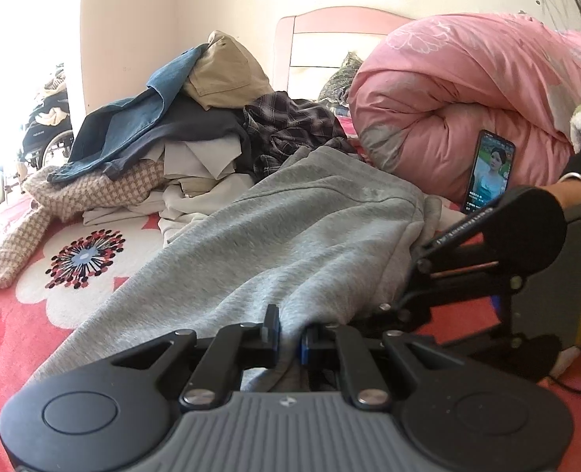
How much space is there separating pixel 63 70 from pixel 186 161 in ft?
5.776

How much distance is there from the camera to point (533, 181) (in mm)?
365

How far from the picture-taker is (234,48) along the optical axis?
46.7cm

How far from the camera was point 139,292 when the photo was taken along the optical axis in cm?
21.6

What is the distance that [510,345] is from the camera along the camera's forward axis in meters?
0.137

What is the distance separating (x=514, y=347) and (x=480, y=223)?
87mm

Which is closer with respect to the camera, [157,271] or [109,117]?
[157,271]

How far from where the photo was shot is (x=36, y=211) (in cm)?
34.5

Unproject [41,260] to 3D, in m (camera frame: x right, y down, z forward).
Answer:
(-0.347, 0.032, 0.306)

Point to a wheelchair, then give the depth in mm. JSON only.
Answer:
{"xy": [45, 131], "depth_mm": 1450}

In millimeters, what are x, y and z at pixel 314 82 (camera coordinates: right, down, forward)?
(118, -728, 1285)

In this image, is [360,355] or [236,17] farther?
[236,17]

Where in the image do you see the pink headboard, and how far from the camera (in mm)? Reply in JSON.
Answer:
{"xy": [323, 29], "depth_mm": 1158}

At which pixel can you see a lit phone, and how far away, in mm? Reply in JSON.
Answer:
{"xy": [490, 170], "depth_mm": 395}

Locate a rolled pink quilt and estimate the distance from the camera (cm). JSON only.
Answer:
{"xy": [461, 104], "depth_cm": 41.0}

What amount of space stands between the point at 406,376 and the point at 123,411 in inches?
2.80

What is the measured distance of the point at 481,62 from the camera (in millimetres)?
325

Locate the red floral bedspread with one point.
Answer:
(5, 328)

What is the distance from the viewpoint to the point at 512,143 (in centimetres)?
37.2

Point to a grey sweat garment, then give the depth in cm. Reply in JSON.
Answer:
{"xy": [303, 225], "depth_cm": 31.8}

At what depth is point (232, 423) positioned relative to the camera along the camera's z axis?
5.2cm

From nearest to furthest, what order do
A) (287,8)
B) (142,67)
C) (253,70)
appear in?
(253,70) < (287,8) < (142,67)

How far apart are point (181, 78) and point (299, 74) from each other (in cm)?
105.0
